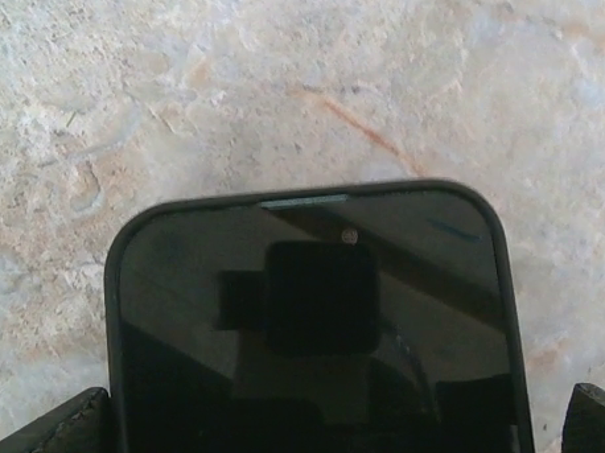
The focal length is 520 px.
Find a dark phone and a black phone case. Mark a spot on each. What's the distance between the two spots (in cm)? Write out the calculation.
Dark phone: pixel (316, 366), depth ≈ 9.7 cm
Black phone case: pixel (407, 185), depth ≈ 10.4 cm
Offset across the image ≈ 3.9 cm
Depth offset = 10.4 − 9.7 = 0.7 cm
Distance = √(offset across the image² + depth offset²) = √(3.9² + 0.7²) = 4.0 cm
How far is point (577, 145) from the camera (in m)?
0.114
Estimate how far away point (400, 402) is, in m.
0.098
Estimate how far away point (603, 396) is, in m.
0.086
